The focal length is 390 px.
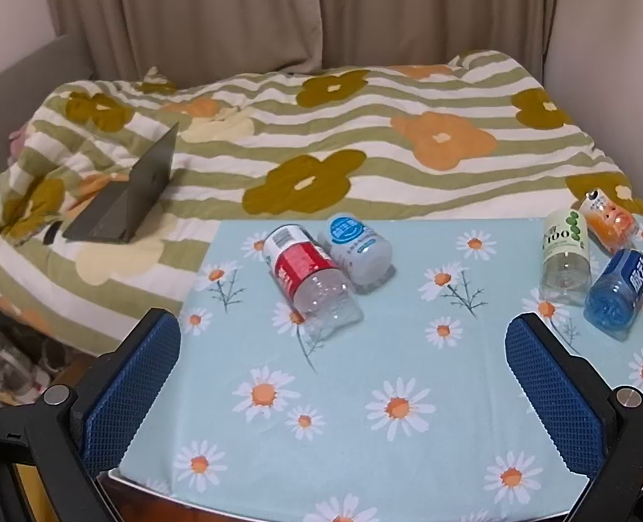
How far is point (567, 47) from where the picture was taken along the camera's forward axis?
1090 mm

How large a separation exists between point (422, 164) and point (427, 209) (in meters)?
0.20

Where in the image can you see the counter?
[410,383]

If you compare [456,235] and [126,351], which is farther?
[456,235]

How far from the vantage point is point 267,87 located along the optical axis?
134.6 cm

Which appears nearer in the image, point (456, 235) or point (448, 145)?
point (456, 235)

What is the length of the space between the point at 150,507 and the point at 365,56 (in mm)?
1660

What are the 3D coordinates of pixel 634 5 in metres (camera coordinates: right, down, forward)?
(0.895, -0.688, 0.642)

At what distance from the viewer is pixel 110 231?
34.20 inches

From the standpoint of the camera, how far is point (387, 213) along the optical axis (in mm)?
785

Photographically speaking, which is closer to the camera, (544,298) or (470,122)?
(544,298)

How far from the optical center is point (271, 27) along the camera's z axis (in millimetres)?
1345

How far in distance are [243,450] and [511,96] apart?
126.9cm

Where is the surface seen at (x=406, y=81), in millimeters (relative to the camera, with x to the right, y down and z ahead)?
(300, -633, 1244)

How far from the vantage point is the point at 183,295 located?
770mm

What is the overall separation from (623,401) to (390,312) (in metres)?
0.37

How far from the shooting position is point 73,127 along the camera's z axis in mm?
1025

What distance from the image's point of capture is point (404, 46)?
143.0 centimetres
